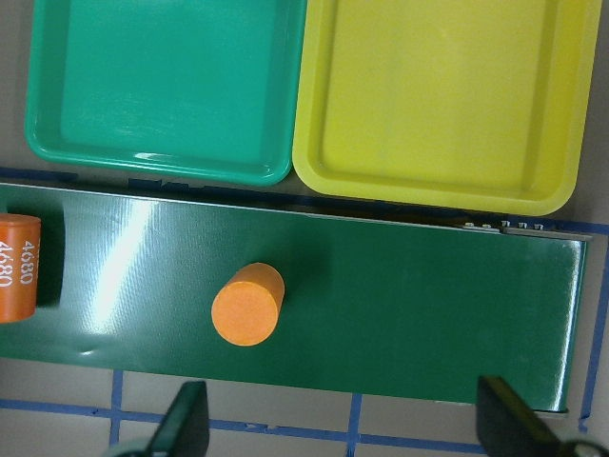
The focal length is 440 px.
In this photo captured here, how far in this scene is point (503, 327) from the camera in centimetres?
37.9

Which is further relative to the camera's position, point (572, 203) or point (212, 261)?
point (572, 203)

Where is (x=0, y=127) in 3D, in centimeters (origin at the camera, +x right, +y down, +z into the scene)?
(-30.7, -9.8, 43.3)

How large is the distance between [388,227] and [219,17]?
0.257 meters

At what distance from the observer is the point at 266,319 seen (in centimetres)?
29.5

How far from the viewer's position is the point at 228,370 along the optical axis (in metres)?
0.384

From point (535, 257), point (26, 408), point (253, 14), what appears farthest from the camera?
point (26, 408)

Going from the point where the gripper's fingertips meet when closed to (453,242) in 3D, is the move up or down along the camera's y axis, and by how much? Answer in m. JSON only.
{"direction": "up", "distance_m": 0.046}

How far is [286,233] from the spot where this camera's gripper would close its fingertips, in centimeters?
22.3

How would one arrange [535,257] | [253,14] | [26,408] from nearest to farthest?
1. [535,257]
2. [253,14]
3. [26,408]

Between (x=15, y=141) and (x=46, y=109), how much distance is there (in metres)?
0.053

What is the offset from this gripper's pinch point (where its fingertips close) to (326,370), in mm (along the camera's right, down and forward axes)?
(4, 66, 224)

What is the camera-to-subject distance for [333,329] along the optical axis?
14.99 inches

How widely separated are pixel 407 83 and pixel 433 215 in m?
0.131

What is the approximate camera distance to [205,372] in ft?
1.262

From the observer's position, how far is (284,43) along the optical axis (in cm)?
42.3

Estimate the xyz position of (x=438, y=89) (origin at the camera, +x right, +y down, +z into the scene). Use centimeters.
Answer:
(12.4, -13.2, 42.7)

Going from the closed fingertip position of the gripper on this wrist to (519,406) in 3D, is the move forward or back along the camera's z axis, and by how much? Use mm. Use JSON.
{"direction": "back", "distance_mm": 37}

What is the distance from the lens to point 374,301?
0.378 m

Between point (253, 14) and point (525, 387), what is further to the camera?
point (253, 14)

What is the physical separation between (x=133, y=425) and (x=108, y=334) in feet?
0.437

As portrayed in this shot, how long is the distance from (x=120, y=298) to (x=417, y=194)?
0.280m

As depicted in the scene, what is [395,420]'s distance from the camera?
0.453 m

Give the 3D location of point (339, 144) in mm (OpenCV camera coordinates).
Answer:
(28, -80, 431)

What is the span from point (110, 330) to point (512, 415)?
35.1 cm

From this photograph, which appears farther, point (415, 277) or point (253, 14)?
point (253, 14)

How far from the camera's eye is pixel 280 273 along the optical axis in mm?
377
